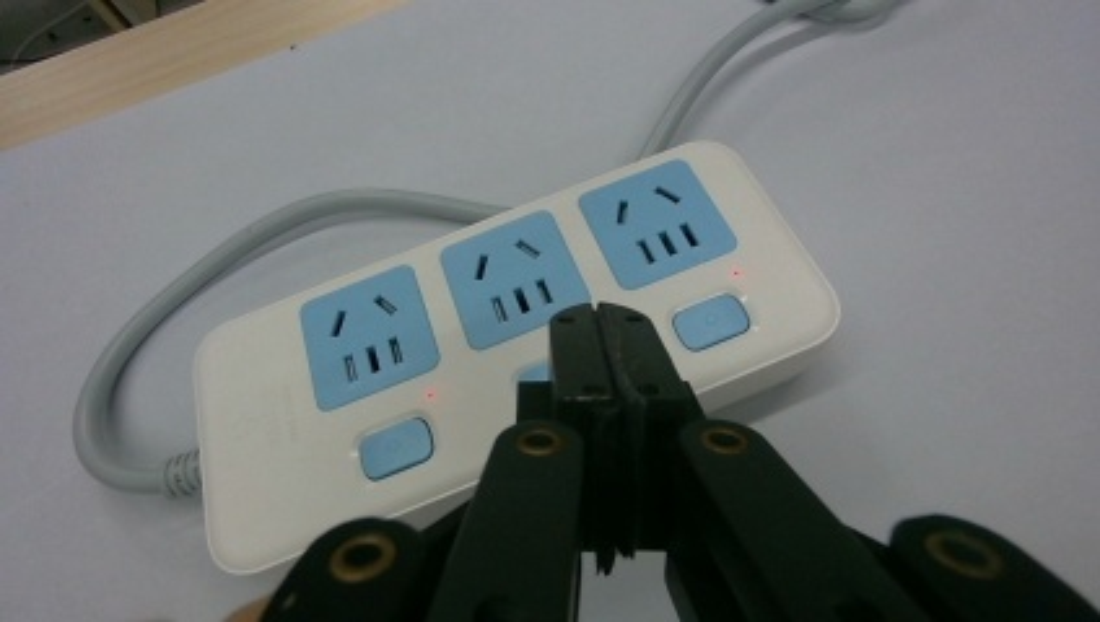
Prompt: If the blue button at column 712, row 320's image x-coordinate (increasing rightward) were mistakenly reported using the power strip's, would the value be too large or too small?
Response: too small

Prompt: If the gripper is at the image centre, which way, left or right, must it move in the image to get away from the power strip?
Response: right

